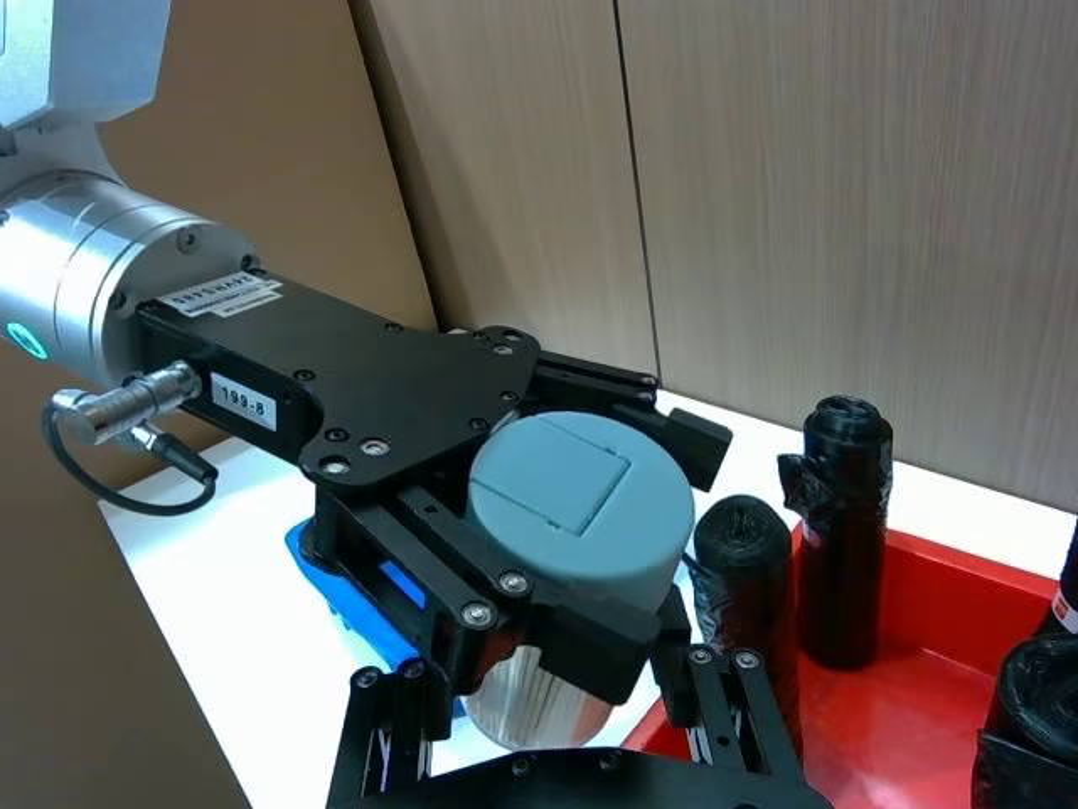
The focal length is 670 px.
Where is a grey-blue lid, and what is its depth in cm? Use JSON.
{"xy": [578, 492], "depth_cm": 14.1}
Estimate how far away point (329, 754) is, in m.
0.399
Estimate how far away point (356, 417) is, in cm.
14.5
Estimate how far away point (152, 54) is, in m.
0.171
